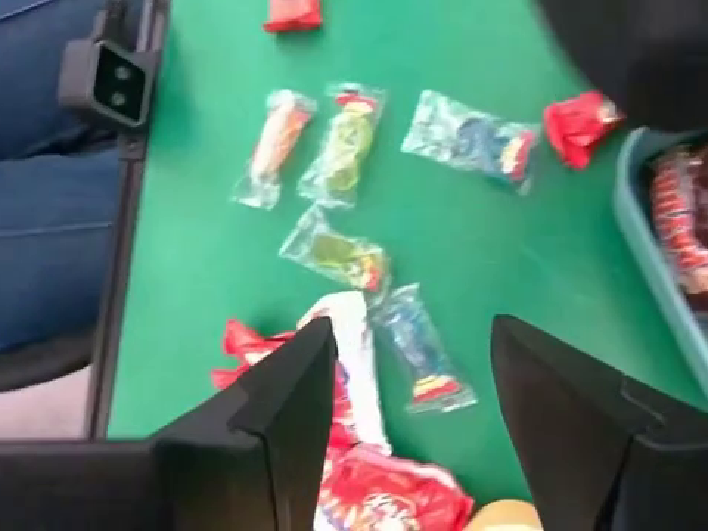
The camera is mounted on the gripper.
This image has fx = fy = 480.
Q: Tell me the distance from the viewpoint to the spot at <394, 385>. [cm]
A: 27.1 cm
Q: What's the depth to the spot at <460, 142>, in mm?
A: 270 mm
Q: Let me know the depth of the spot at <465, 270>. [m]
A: 0.267 m
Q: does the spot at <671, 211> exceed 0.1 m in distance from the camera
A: Yes
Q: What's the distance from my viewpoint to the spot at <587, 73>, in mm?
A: 97 mm
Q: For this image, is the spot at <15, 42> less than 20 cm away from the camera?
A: No
